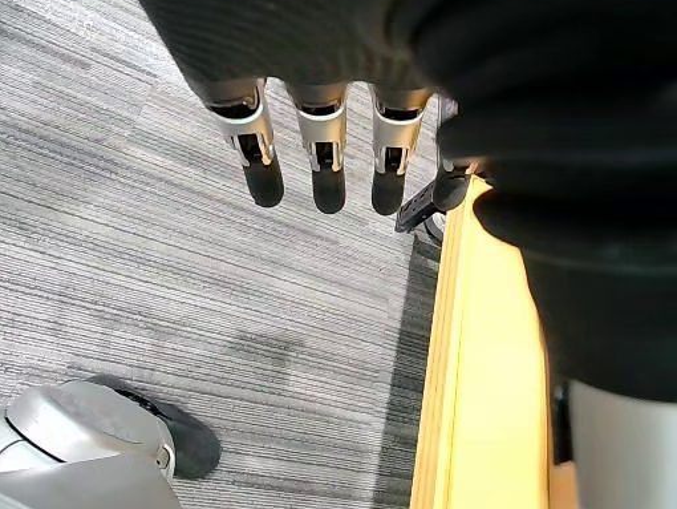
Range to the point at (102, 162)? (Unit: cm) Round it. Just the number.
59
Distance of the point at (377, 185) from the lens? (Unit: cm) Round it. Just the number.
16
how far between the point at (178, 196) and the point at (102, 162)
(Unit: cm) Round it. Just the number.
10
